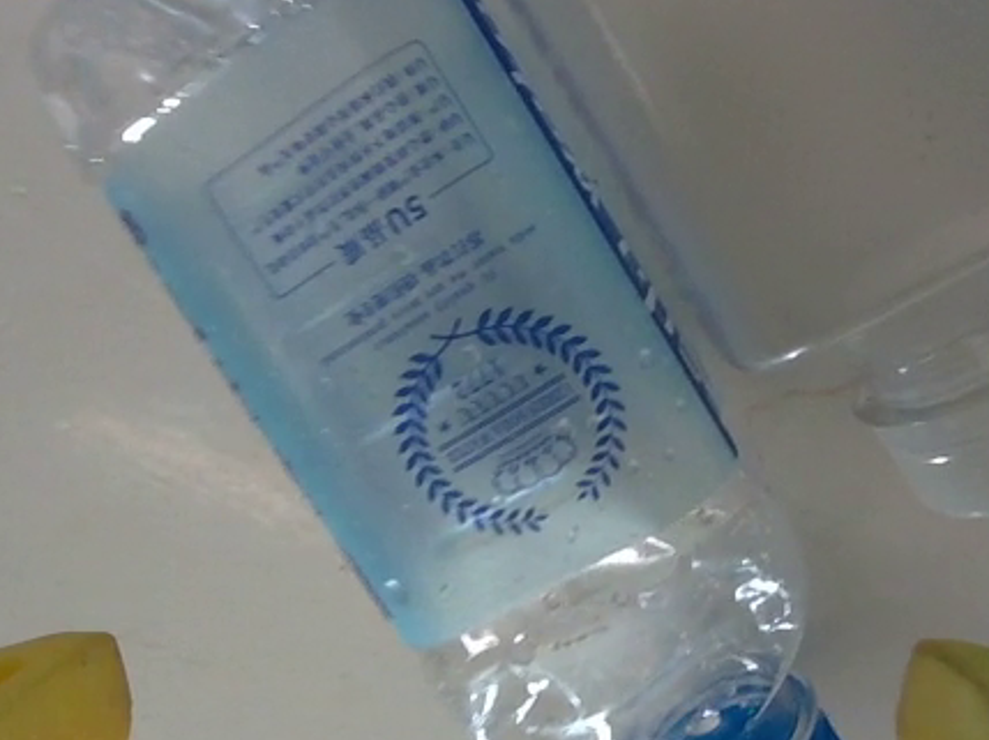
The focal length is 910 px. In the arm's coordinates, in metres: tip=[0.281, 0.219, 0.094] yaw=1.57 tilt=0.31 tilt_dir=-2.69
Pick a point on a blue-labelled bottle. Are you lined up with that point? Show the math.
Blue-labelled bottle: at (305, 116)
Spot straight below the gripper: (539, 589)
Gap right in the image ≈ -0.029 m
Gap up in the image ≈ 0.059 m
Image right, in the arm's axes = (cos(yaw), sin(yaw)) = (cos(1.57), sin(1.57)) = (0.001, 1.000)
Image up, in the arm's axes = (-sin(yaw), cos(yaw)) = (-1.000, 0.001)
Move = gap right · image right + gap up · image up = -0.029 · (0.001, 1.000) + 0.059 · (-1.000, 0.001) = (-0.059, -0.029) m
Target = tip + move = (0.281, 0.219) + (-0.059, -0.029) = (0.222, 0.190) m
Length of the move = √((-0.059)² + (-0.029)²) = 0.066 m
Lined up (within 0.02 m)? 0.066 ≥ 0.02, so no
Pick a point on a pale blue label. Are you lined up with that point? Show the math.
Pale blue label: at (423, 300)
Spot straight below the gripper: (539, 589)
Gap right in the image ≈ -0.014 m
Gap up in the image ≈ 0.037 m
Image right, in the arm's axes = (cos(yaw), sin(yaw)) = (cos(1.57), sin(1.57)) = (0.001, 1.000)
Image up, in the arm's axes = (-sin(yaw), cos(yaw)) = (-1.000, 0.001)
Move = gap right · image right + gap up · image up = -0.014 · (0.001, 1.000) + 0.037 · (-1.000, 0.001) = (-0.037, -0.014) m
Target = tip + move = (0.281, 0.219) + (-0.037, -0.014) = (0.244, 0.205) m
Length of the move = √((-0.037)² + (-0.014)²) = 0.040 m
Lined up (within 0.02 m)? 0.040 ≥ 0.02, so no
